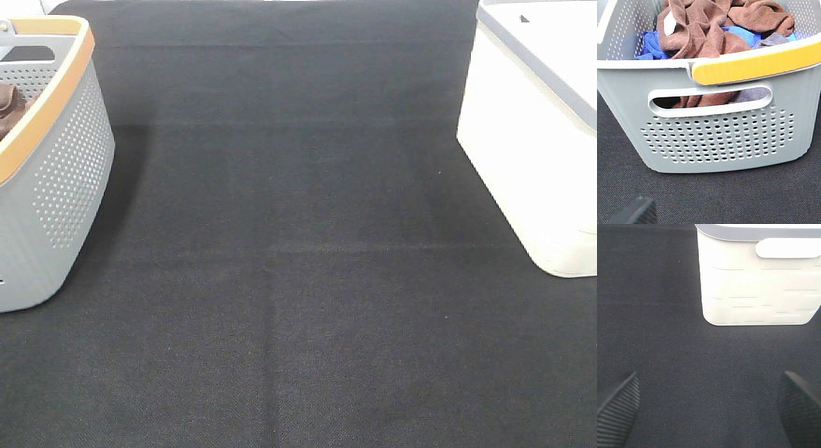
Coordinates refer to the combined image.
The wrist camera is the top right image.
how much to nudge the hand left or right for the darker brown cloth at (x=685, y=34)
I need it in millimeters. 75 mm to the left, roughly.
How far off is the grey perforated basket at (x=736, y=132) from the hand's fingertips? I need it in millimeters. Close to 241 mm.
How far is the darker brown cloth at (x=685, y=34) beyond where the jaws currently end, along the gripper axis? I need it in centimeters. Looks like 34.6 cm.
